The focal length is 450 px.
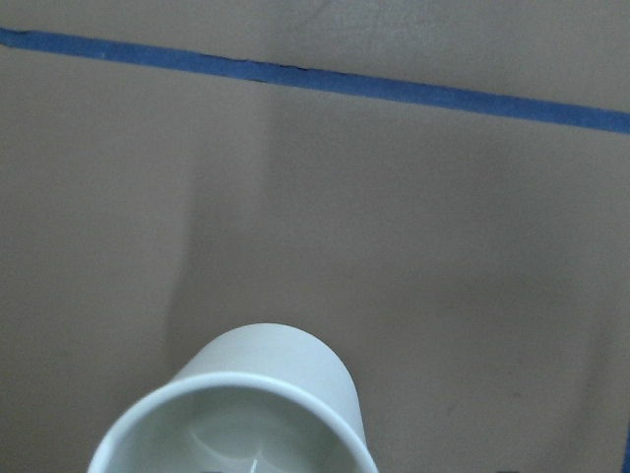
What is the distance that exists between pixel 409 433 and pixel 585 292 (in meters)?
0.111

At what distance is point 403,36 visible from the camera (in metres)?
0.219

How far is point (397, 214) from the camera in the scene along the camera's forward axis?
0.223 m

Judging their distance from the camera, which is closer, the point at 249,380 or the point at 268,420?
the point at 249,380

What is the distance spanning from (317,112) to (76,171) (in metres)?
0.123

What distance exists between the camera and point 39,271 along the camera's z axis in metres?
0.229

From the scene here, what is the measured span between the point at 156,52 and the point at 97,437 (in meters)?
0.195

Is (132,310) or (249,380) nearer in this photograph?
(249,380)

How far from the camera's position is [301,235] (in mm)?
225

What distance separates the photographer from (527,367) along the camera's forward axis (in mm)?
224

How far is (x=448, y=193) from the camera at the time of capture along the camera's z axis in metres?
0.222

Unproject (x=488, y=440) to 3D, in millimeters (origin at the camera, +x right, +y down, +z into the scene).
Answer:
(86, 103, 227)

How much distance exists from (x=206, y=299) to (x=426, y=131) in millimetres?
136

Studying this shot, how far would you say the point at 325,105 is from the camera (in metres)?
0.222

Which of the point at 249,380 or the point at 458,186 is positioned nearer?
the point at 249,380

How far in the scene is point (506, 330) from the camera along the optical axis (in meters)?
0.224

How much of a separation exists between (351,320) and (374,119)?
0.099 m

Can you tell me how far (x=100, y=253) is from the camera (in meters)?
0.228

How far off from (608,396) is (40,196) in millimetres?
299

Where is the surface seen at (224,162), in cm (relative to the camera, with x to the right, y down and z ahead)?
(-4.5, -3.6, 22.4)

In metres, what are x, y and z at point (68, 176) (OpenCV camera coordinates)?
(-0.123, -0.029, 0.227)
